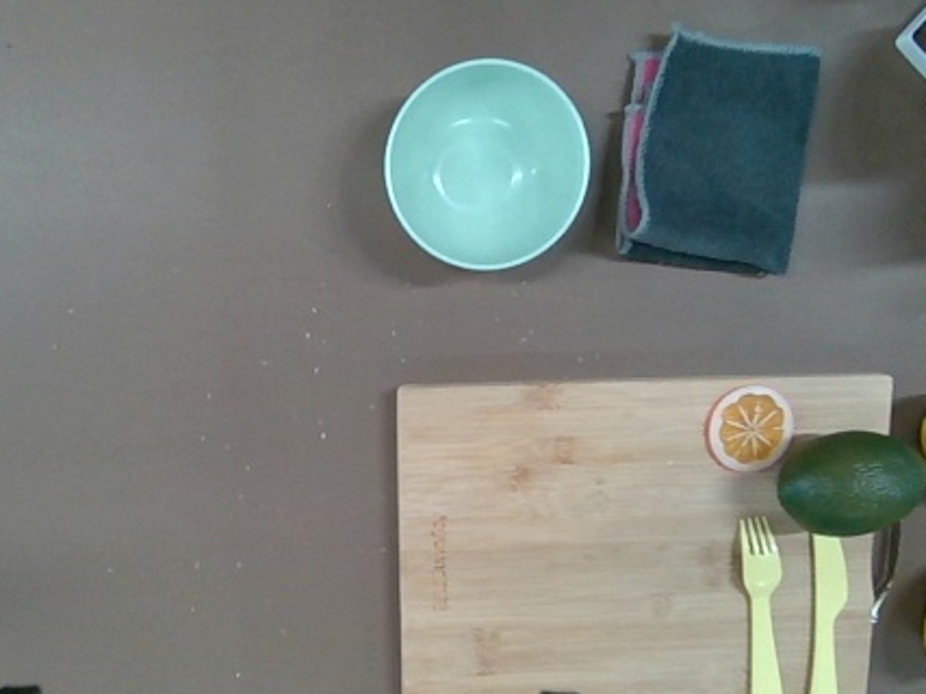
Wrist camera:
In image terms, the vertical direction the yellow fork at (762, 621) must move to reach the orange slice at (753, 426) is up.
Vertical direction in the photo, the orange slice at (753, 426) to the yellow knife at (829, 634): down.
To be in the horizontal centre of the wrist-camera image, the orange slice at (753, 426) would need to be nudged to the left.
